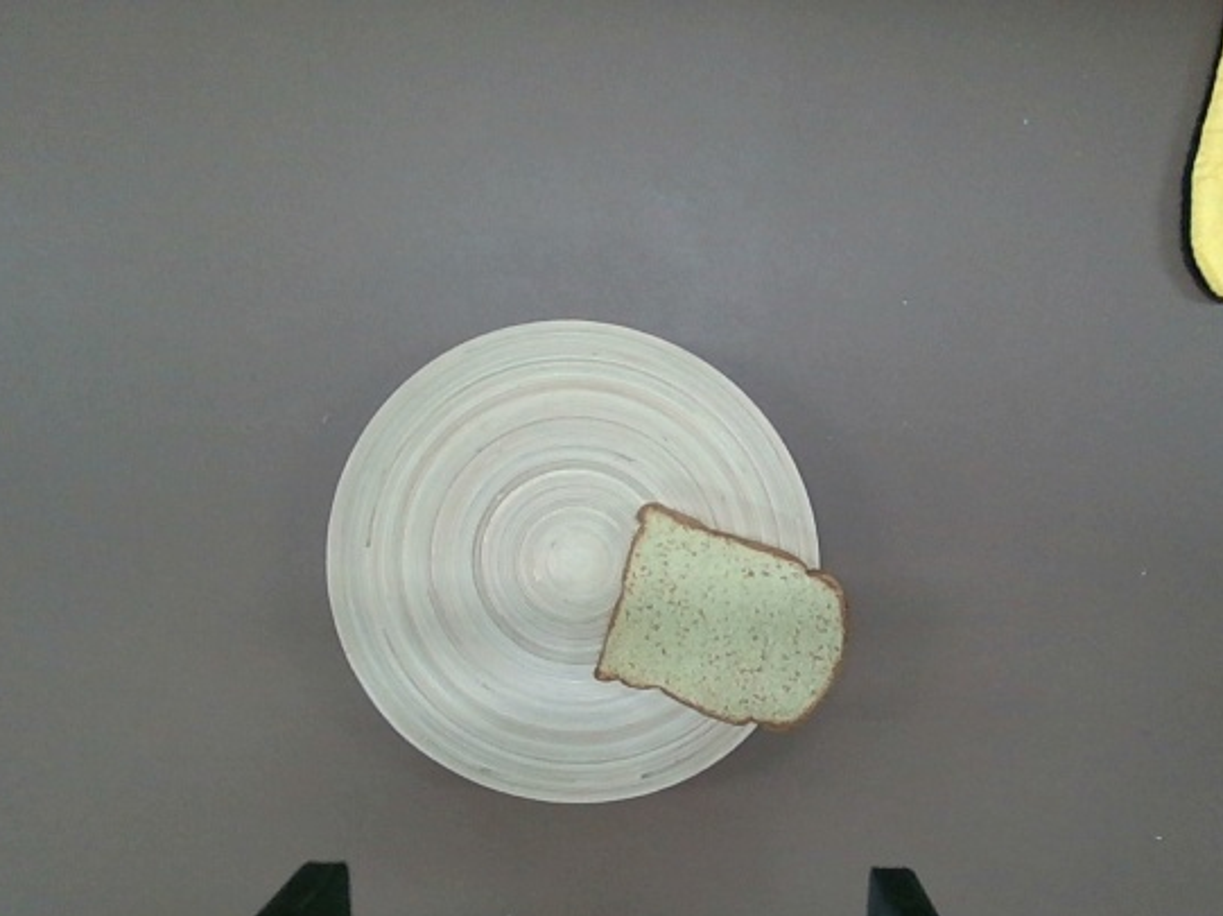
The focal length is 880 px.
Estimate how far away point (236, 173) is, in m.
0.52
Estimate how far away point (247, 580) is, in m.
0.56
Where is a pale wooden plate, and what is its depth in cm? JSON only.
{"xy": [482, 566], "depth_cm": 55.9}
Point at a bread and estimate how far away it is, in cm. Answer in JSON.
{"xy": [733, 623], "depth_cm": 52.9}
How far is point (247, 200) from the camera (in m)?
0.52
